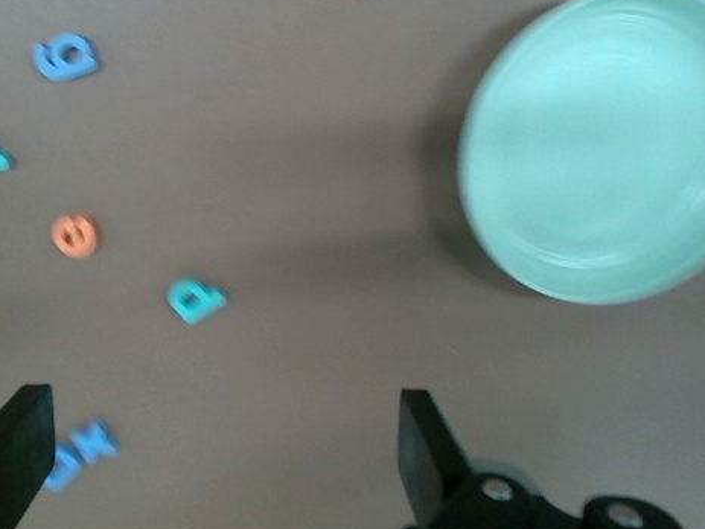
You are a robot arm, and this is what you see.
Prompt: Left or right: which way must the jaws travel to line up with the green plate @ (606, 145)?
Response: Easy: right.

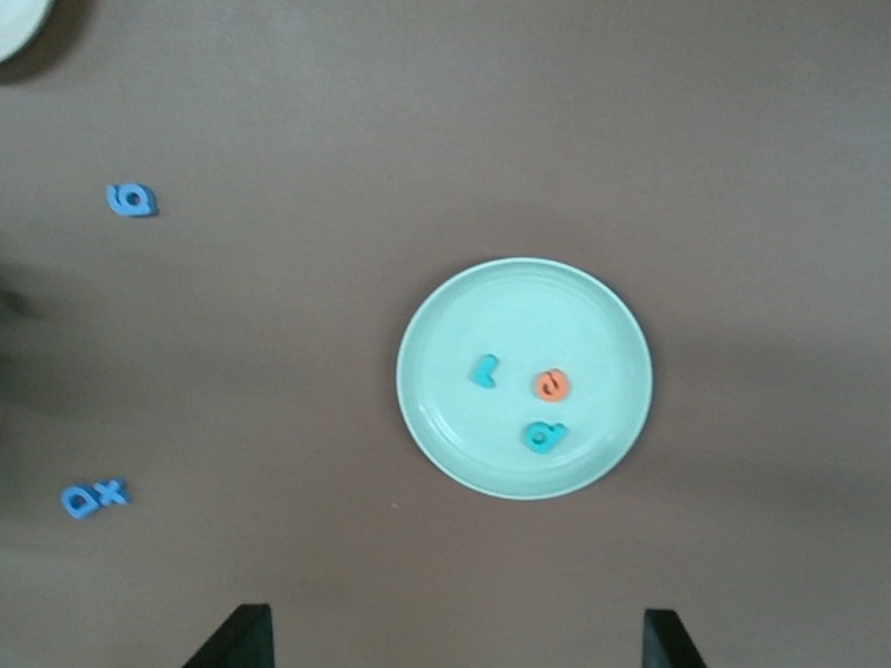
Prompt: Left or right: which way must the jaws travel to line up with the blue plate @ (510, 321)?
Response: Easy: right.

